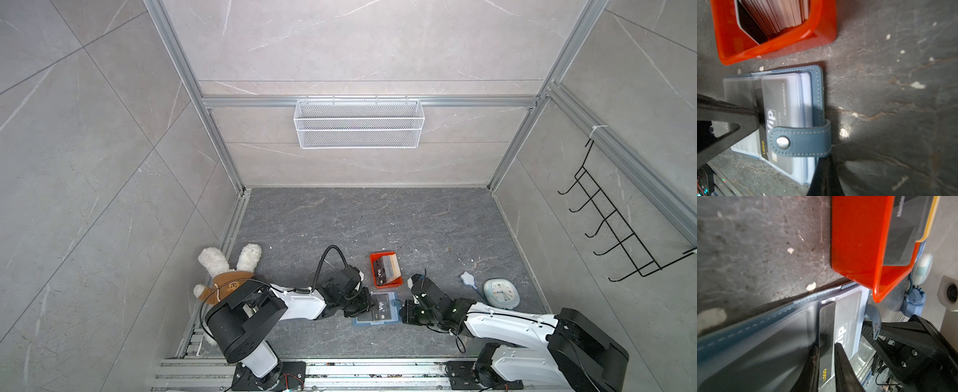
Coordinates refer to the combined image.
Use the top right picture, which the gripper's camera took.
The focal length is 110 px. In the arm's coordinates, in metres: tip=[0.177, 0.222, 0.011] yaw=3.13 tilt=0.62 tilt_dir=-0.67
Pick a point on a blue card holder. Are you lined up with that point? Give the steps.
Blue card holder: at (817, 93)
Going straight down, the gripper lands at: (826, 157)
Error right in the image ≈ -0.004 m
Error up in the image ≈ 0.054 m
Image right, in the arm's axes = (cos(yaw), sin(yaw)) = (cos(3.13), sin(3.13)) = (-1.000, 0.012)
Image up, in the arm's axes = (-sin(yaw), cos(yaw)) = (-0.012, -1.000)
Move = error right * image right + error up * image up = -0.004 * (-1.000, 0.012) + 0.054 * (-0.012, -1.000) = (0.003, -0.054) m
New position = tip + move = (0.177, 0.222) + (0.003, -0.054) = (0.180, 0.168) m
Length of the move = sqrt(0.003^2 + (-0.054)^2) = 0.054 m
Lined up (within 0.02 m)? 0.054 >= 0.02, so no
